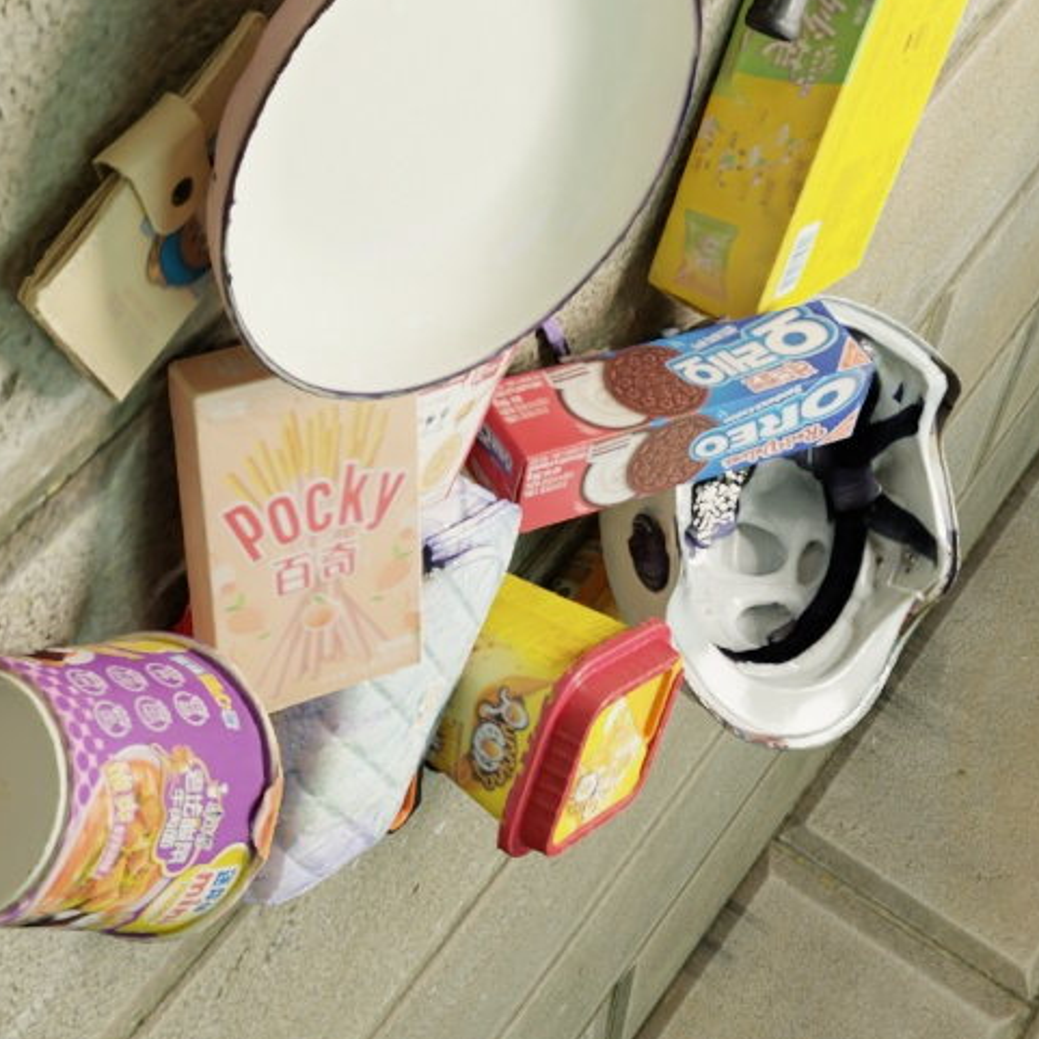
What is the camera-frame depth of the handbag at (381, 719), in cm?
90.0
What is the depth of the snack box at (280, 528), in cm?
73.5
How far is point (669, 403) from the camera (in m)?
0.964
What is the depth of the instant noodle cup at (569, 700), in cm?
100.5
